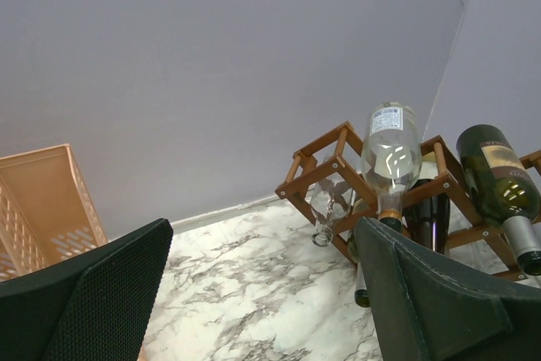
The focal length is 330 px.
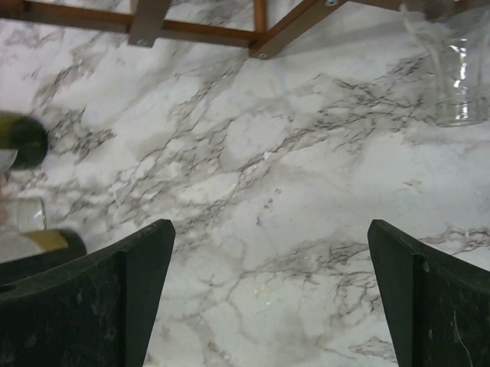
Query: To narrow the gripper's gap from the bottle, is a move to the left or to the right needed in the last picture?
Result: Left
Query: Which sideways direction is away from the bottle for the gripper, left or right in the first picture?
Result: Left
